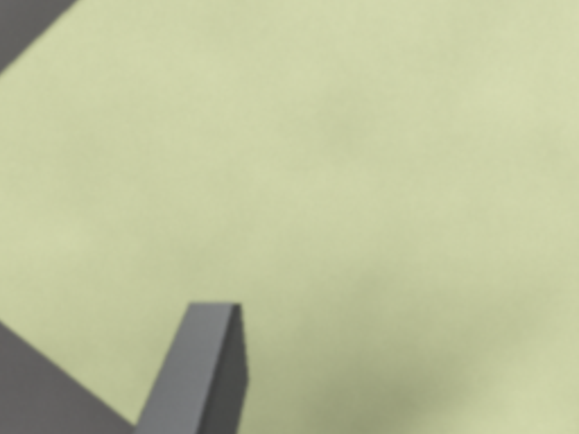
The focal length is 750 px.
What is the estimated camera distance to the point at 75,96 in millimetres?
153

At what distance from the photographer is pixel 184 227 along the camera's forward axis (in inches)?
6.45

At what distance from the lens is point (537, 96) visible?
0.466 feet

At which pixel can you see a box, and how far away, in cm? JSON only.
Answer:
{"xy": [437, 202], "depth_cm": 15.5}

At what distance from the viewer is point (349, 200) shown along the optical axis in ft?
0.515
